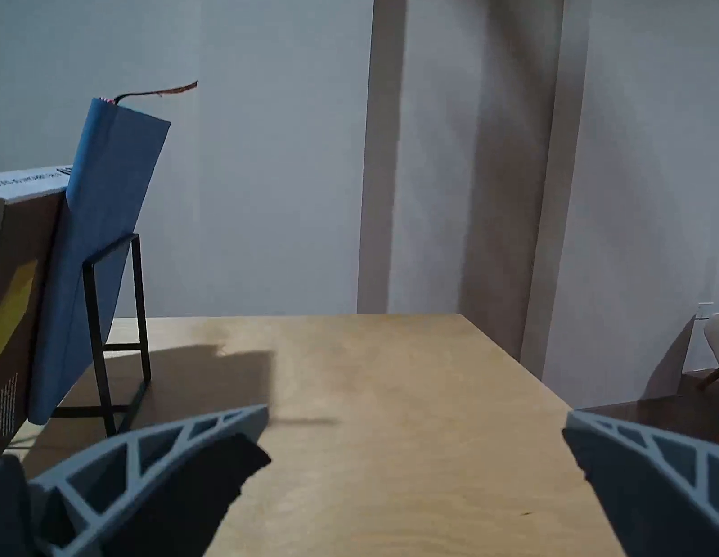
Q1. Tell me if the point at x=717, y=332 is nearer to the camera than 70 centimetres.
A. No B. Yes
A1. A. No

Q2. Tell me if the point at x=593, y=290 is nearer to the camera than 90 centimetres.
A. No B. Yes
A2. A. No

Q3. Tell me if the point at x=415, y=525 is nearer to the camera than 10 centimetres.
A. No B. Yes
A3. A. No

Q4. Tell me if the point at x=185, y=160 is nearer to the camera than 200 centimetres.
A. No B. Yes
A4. B. Yes

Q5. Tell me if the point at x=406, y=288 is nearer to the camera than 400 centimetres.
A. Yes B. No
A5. A. Yes

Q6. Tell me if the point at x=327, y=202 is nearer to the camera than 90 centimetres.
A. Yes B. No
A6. B. No

